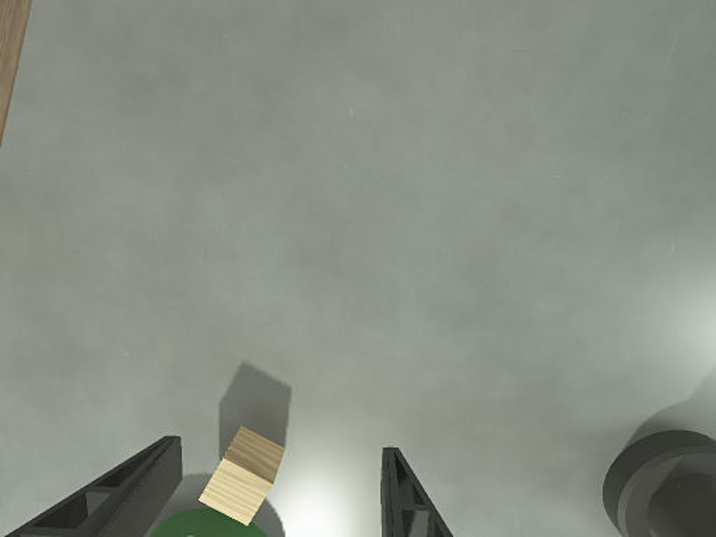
distance camera the block @ (244,476)
Answer in m. Digits only. 0.242
What's the straight distance from the block @ (244,476) over to point (188,382) in m? Digits only. 0.073
What's the range from the camera to point (600,200) in m? Digits only. 0.238
Between point (473,464) and point (35,237), how far is it in m? Digits only. 0.326
From where this photo was taken, how far away is point (473,270) in m? Digits only. 0.249
Depth to point (473,464), please. Answer in m. Digits only. 0.274
Based on this photo, what's the distance between point (56,276) and point (621,389) in m? Digits only. 0.376
